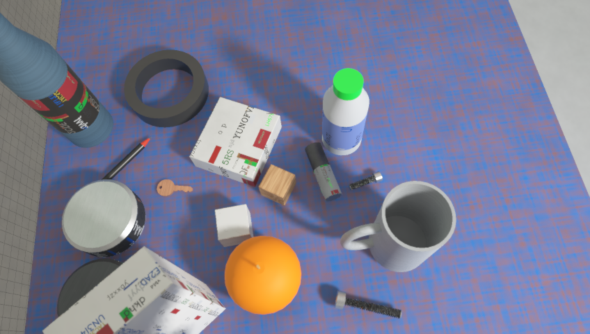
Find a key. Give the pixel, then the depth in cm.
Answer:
(170, 188), 53.0 cm

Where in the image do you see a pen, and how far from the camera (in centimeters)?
(126, 160), 54.2 centimeters

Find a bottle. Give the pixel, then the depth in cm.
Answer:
(344,113), 45.4 cm

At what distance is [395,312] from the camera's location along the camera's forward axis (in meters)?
0.45

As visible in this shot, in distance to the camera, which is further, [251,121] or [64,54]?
[64,54]

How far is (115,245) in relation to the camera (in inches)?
18.79

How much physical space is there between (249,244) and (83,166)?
259 millimetres

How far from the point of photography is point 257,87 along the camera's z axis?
0.58 meters

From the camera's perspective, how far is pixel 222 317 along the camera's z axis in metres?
0.47

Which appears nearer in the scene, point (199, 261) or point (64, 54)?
point (199, 261)

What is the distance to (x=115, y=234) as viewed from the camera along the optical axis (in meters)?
0.48

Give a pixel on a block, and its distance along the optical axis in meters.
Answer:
[277, 184], 0.496 meters

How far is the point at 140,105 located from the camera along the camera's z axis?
55.3cm

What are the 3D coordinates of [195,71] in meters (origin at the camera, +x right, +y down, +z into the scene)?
(-0.130, -0.125, 0.570)

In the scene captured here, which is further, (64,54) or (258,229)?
(64,54)

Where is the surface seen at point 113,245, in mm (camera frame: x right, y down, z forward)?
(-197, 86, 476)

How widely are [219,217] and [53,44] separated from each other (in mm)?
1145

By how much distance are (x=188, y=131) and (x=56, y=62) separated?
0.555ft

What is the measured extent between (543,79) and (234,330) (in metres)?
1.53

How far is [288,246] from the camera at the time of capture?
1.472ft

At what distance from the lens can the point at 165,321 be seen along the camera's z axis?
0.35 meters
